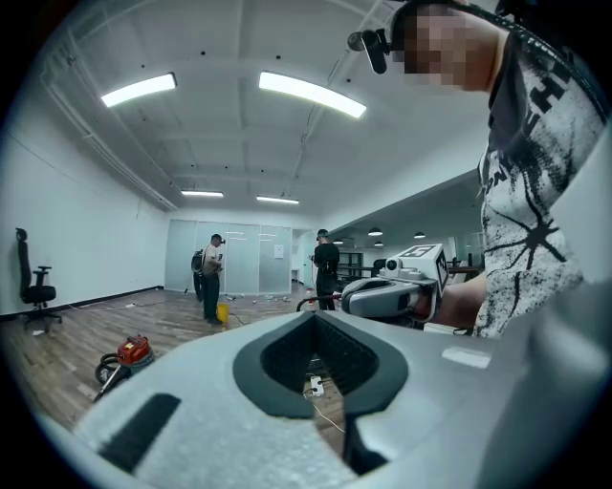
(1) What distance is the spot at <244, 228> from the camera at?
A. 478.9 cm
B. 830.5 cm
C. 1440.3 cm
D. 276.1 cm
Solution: A. 478.9 cm
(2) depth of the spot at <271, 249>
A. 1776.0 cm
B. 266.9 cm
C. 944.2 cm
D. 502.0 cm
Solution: D. 502.0 cm
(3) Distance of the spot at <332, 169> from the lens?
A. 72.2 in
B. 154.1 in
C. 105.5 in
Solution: B. 154.1 in
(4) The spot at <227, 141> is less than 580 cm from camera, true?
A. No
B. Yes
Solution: B. Yes
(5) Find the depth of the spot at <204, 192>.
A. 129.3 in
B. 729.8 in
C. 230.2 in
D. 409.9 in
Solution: A. 129.3 in
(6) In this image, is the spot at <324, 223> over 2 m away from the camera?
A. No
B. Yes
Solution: B. Yes
